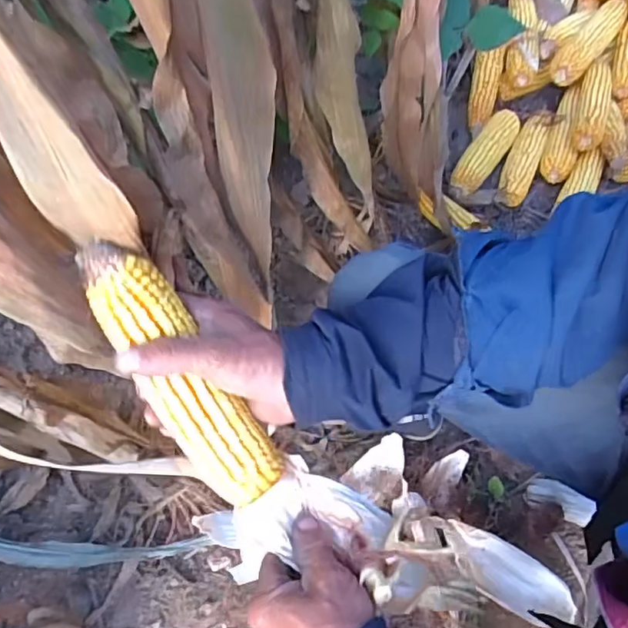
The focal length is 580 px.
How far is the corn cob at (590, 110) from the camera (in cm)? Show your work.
Opposite edges: (602, 57), (585, 151)
True size ≈ 16.8 cm
Size in the image = √((602 − 585)² + (151 − 57)²) = 96 px
Distance = focal length × true size / size in the image = 580 × 16.8 / 96 = 101.5 cm
